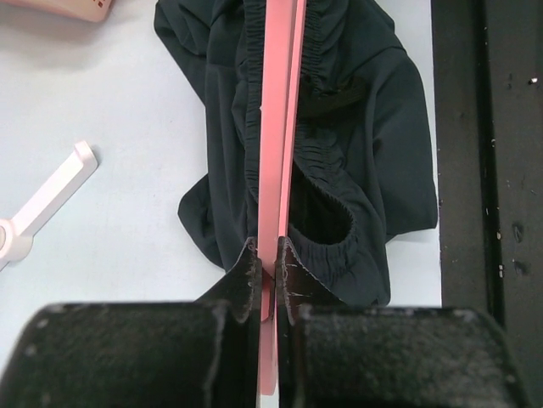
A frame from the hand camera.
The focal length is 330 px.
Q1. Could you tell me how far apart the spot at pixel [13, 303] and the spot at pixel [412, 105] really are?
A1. approximately 54.6 cm

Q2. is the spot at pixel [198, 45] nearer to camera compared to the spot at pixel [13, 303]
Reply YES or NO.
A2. YES

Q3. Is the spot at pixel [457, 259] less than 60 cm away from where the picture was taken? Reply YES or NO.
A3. YES

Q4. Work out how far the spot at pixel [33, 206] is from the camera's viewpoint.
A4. approximately 43.5 cm

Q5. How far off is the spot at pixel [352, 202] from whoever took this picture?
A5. approximately 26.7 cm

